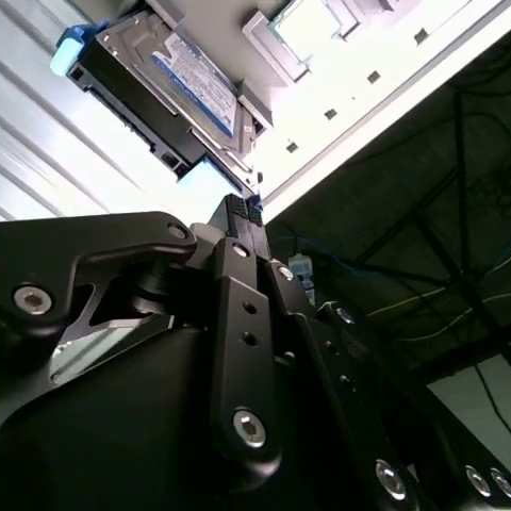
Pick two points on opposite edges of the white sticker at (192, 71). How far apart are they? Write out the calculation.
Real size: about 5.7 cm
Endpoints: (165, 43), (235, 116)
Size in pixels = sqrt((235 - 165)^2 + (116 - 43)^2) = 101 px
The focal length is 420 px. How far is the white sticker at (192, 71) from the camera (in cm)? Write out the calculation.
Distance from the camera = focal length * real size / size in pixels = 420 * 5.7 / 101 = 23.7 cm
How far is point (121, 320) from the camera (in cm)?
10.6
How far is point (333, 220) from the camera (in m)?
1.308
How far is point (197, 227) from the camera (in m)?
0.139
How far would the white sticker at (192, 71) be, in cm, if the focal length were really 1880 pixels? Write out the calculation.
Distance from the camera = focal length * real size / size in pixels = 1880 * 5.7 / 101 = 106.1 cm
